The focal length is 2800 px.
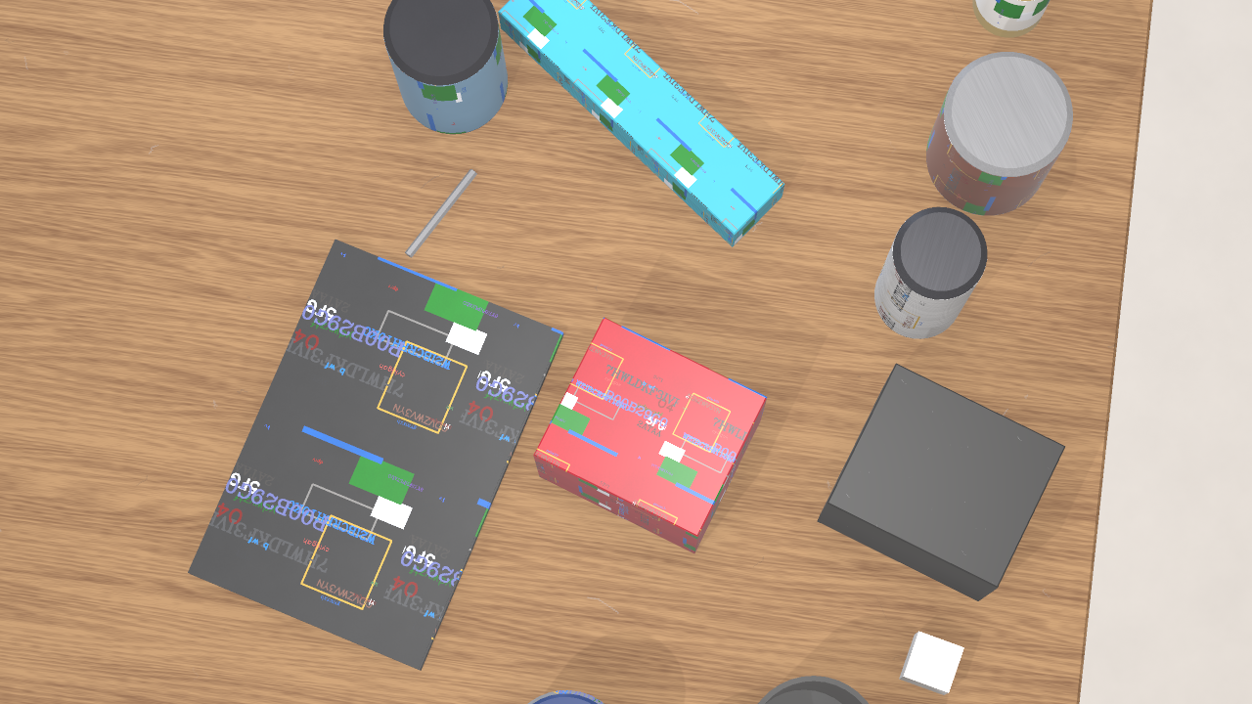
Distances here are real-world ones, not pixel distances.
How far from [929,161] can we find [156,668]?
553mm

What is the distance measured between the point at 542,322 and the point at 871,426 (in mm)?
226

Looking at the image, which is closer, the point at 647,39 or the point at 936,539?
the point at 936,539

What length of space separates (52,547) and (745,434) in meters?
0.43

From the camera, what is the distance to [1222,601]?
260.2 cm

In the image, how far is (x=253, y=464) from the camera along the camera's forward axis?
1671mm

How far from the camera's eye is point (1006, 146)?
1.60 m

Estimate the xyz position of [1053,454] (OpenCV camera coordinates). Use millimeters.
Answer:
(242, 58, 1585)

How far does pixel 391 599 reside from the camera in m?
1.66

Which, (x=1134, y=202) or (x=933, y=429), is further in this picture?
(x=1134, y=202)

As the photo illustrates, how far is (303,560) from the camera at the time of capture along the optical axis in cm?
166.1

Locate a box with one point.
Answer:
(941, 484)

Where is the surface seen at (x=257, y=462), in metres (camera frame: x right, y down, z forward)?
(-0.220, 0.066, 1.671)

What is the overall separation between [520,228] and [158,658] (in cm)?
33.7

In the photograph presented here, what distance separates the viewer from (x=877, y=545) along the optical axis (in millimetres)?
1642

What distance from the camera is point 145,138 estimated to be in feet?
5.63

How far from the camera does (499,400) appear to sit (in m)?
1.68
